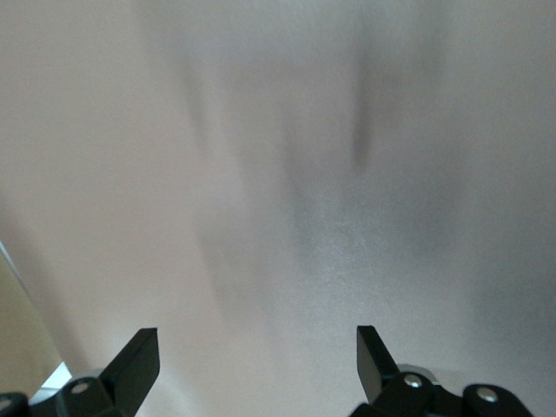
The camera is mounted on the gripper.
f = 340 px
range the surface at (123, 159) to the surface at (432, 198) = 20 centimeters
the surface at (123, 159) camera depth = 22 centimeters
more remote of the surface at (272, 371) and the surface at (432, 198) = The surface at (272, 371)
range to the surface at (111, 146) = 22 centimeters
